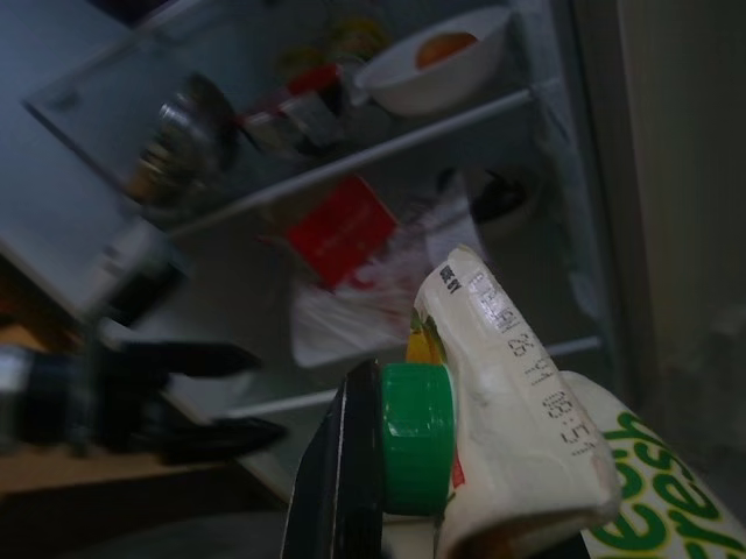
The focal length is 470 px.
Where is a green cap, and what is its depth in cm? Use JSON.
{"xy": [417, 402], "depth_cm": 7.6}
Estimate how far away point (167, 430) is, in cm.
26.8
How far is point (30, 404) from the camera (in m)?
0.254
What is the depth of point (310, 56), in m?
0.595
